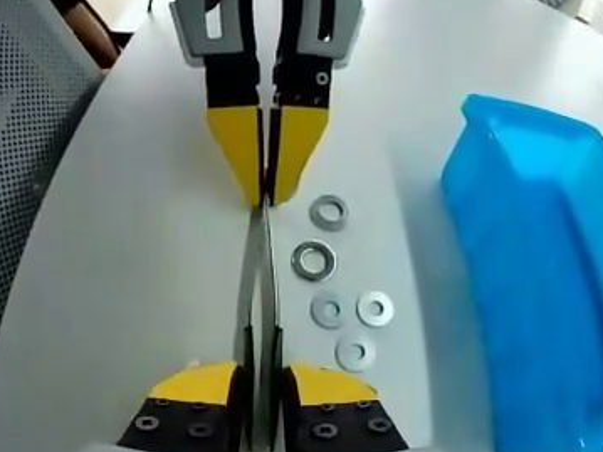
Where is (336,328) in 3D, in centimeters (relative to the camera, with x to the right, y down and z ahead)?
(1.5, 4.1, 13.9)

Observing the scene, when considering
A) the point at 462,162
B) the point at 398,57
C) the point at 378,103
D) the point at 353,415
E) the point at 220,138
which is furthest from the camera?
the point at 398,57

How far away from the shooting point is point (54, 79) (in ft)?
0.590

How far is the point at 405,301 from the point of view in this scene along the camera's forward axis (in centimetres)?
14.9

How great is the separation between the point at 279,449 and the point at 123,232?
0.115m

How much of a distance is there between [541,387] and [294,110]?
145mm

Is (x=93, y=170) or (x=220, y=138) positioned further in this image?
(x=93, y=170)

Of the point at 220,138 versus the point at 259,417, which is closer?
the point at 259,417

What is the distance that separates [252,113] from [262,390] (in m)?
0.109

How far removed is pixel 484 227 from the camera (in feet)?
0.479

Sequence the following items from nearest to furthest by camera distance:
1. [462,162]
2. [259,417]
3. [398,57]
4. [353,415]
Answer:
[353,415], [259,417], [462,162], [398,57]

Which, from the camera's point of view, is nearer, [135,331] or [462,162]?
[135,331]

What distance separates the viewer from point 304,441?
0.226 ft

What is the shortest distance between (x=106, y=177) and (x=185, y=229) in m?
0.057

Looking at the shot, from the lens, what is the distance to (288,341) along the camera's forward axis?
133mm

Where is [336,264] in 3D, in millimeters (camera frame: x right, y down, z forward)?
(16, 17, 155)

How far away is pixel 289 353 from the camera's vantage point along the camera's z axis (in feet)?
0.429

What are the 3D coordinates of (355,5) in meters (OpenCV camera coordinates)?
(0.025, -0.091, 0.127)

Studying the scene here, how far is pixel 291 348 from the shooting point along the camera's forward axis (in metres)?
0.132

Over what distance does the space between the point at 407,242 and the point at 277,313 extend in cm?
7.1

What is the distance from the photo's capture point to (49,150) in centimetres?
18.2

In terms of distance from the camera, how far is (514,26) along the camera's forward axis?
389 mm

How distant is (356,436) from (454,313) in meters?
0.097
